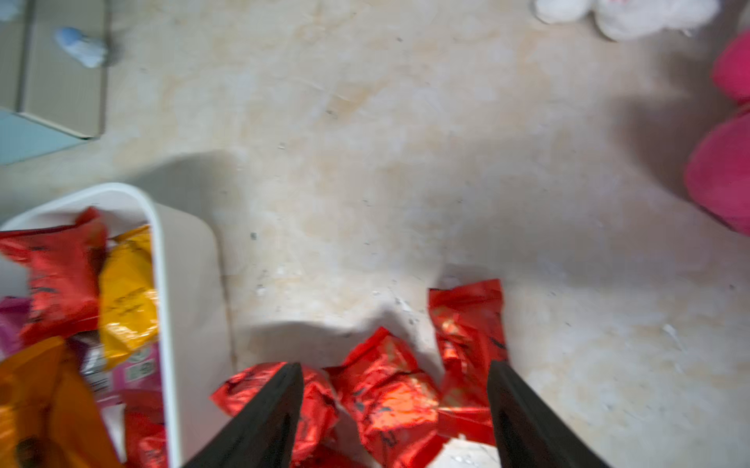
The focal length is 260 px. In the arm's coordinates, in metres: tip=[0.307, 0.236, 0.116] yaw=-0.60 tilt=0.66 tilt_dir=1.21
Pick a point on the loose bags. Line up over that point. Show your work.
Loose bags: pixel (385, 392)
Going straight down, the gripper lands at: (405, 329)
Offset right in the picture ≈ -0.012 m
Offset up in the picture ≈ -0.035 m
Picture right, in the arm's axes = (cos(yaw), sin(yaw)) = (cos(-0.60), sin(-0.60)) = (0.825, -0.565)
Picture up, in the arm's axes = (-sin(yaw), cos(yaw)) = (0.565, 0.825)
Move = offset right × picture right + offset up × picture up = -0.012 × (0.825, -0.565) + (-0.035) × (0.565, 0.825) = (-0.030, -0.022) m
New position = tip + move = (0.307, 0.236) + (-0.030, -0.022) = (0.277, 0.214) m
Length of the move = √((-0.030)² + (-0.022)²) = 0.037 m
Lined up before moving (within 0.02 m)? 0.037 ≥ 0.02, so no
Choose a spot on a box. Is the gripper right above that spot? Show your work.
Box: pixel (161, 242)
Going straight down, the gripper lands at: (405, 329)
Offset right in the picture ≈ -0.150 m
Offset up in the picture ≈ 0.054 m
Picture right, in the arm's axes = (cos(yaw), sin(yaw)) = (cos(-0.60), sin(-0.60)) = (0.825, -0.565)
Picture up, in the arm's axes = (-sin(yaw), cos(yaw)) = (0.565, 0.825)
Move = offset right × picture right + offset up × picture up = -0.150 × (0.825, -0.565) + 0.054 × (0.565, 0.825) = (-0.093, 0.129) m
New position = tip + move = (0.307, 0.236) + (-0.093, 0.129) = (0.214, 0.365) m
Length of the move = √((-0.093)² + 0.129²) = 0.159 m
Lined up (within 0.02 m)? 0.159 ≥ 0.02, so no
